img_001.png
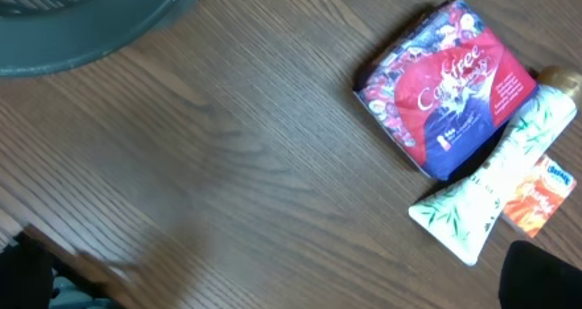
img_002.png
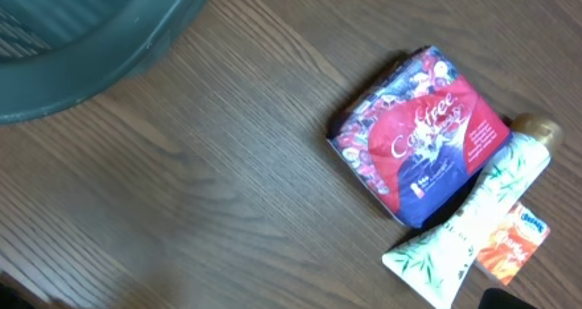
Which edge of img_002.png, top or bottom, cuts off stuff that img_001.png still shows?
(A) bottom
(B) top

A

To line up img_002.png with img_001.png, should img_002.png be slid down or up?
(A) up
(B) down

A

